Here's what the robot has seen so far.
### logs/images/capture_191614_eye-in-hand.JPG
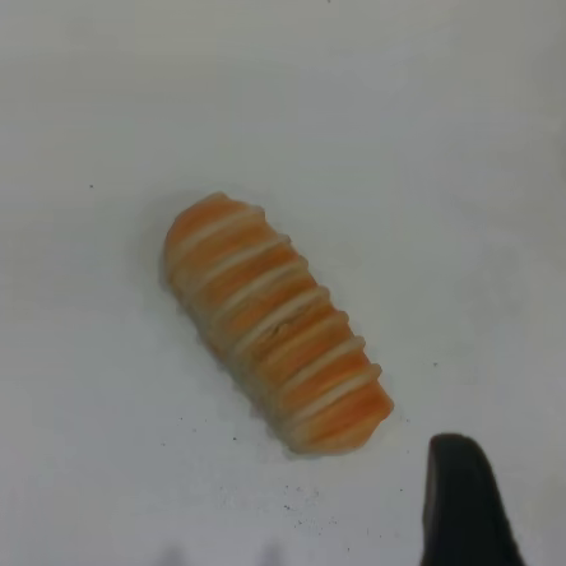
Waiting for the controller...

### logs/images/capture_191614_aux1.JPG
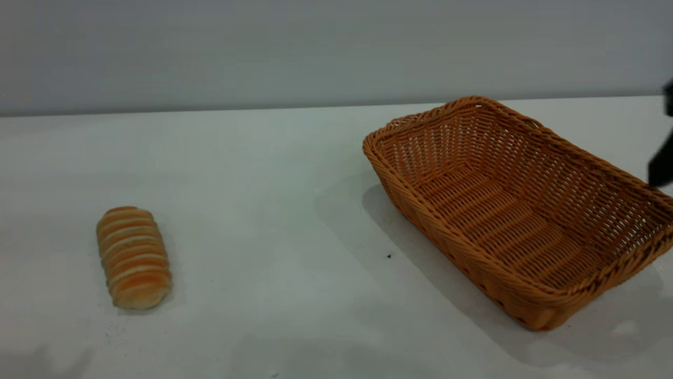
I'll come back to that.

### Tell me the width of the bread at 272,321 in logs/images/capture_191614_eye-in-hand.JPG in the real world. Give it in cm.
5.3

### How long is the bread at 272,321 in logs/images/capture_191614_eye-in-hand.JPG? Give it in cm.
11.8

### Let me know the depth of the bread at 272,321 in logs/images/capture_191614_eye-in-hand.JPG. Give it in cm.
30.6

